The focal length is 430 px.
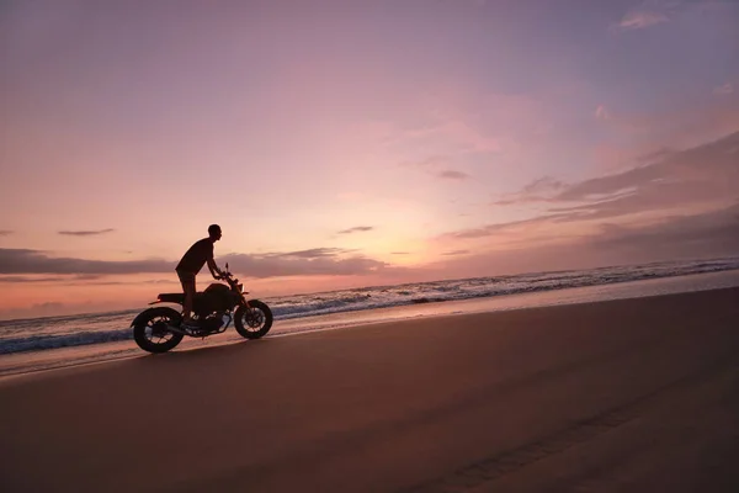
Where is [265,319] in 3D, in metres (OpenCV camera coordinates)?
(-2.49, 1.75, 10.38)

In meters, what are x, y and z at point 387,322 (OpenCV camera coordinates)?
(0.45, 1.92, 10.99)

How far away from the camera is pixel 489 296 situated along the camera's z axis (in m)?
22.7

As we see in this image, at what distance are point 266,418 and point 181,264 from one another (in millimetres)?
6173

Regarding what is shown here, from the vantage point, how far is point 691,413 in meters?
3.41

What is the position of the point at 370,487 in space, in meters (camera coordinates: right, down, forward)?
(0.00, 1.44, 2.59)

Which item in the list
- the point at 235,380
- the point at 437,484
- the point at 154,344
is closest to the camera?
the point at 437,484

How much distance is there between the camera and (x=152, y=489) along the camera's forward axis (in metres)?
2.80

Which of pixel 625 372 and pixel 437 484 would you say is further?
pixel 625 372

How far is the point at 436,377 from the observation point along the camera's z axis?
4988mm

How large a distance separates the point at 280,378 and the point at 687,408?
418 centimetres

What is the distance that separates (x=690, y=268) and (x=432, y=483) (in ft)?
150

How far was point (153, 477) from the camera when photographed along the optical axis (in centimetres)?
297

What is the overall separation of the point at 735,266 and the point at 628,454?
148 feet

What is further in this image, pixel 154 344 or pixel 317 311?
pixel 317 311

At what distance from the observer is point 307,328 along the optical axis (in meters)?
12.2

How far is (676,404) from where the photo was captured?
143 inches

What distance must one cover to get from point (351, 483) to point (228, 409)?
2.10 m

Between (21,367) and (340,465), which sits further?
(21,367)

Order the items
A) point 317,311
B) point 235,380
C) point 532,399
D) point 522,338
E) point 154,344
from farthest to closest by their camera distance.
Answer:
point 317,311
point 154,344
point 522,338
point 235,380
point 532,399

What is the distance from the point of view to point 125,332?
47.6 feet

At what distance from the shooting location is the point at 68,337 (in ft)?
46.0

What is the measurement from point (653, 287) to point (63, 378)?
21707 mm
